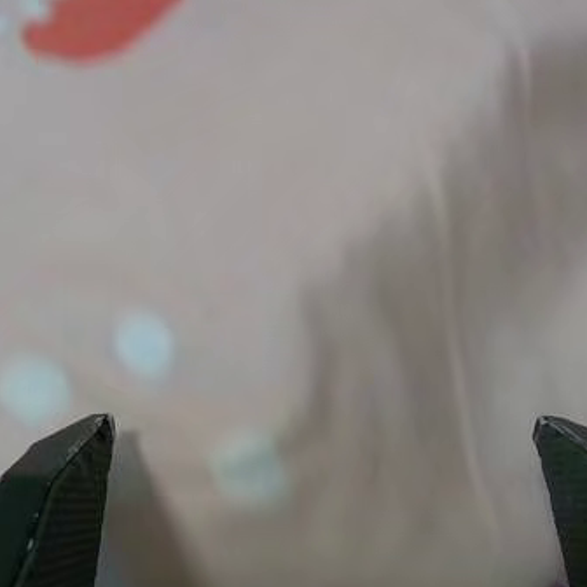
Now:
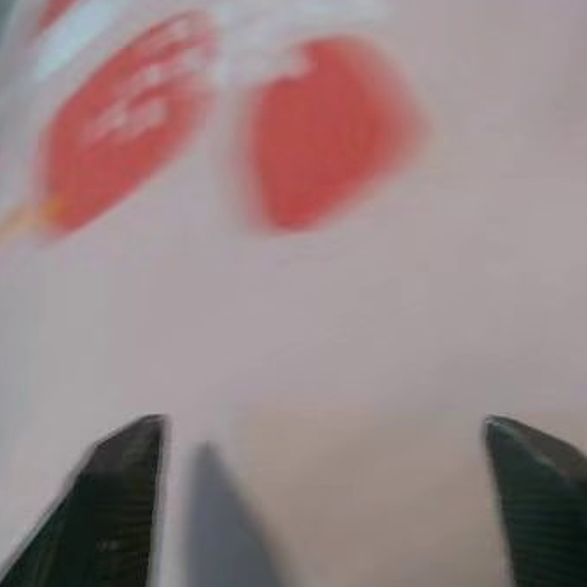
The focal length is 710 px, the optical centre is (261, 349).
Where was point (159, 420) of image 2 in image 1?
on the gripper
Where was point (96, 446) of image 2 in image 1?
on the gripper
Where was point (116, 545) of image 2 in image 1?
on the gripper
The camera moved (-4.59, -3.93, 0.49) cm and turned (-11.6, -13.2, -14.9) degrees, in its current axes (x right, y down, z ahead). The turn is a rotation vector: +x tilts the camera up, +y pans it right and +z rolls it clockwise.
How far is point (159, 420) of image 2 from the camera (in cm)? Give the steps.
Same point in image 1: it moves with the camera, so can't triangulate
Depth: about 10.4 cm
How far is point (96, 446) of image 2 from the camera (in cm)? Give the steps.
Same point in image 1: it moves with the camera, so can't triangulate
Depth: about 9.4 cm
